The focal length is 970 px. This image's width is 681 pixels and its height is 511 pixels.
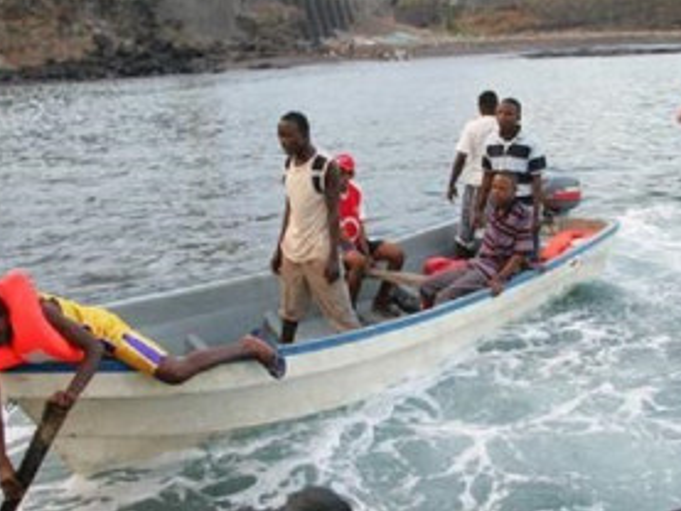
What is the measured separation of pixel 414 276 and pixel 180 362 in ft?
10.8

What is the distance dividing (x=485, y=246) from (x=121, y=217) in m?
11.9

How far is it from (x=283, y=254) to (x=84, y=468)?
7.92 ft

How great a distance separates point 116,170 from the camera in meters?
26.5

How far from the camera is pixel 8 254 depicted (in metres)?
16.4

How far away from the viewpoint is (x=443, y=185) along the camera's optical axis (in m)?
22.9

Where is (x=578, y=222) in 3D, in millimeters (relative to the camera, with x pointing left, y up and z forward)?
(-2949, 412, 11834)

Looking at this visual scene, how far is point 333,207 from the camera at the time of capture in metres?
8.02

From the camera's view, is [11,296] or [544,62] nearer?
[11,296]

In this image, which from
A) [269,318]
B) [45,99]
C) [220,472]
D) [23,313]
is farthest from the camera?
[45,99]

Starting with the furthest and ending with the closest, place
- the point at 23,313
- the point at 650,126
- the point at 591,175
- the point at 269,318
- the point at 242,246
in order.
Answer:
1. the point at 650,126
2. the point at 591,175
3. the point at 242,246
4. the point at 269,318
5. the point at 23,313

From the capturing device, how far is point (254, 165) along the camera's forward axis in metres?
26.5

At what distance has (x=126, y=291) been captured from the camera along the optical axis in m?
13.6

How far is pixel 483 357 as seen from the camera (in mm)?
9231

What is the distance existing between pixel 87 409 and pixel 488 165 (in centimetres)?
457

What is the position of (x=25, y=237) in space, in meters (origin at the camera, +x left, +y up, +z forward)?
(5.51, 0.30, 17.86)

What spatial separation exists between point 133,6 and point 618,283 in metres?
74.6

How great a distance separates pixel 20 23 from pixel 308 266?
68.9 metres

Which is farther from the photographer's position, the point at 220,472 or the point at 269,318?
the point at 269,318

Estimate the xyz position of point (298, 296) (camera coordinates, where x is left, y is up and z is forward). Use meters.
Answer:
(0.35, -0.35, 8.44)

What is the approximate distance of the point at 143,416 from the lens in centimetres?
690

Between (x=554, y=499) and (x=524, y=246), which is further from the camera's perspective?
(x=524, y=246)

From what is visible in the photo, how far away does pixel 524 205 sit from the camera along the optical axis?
9046 millimetres
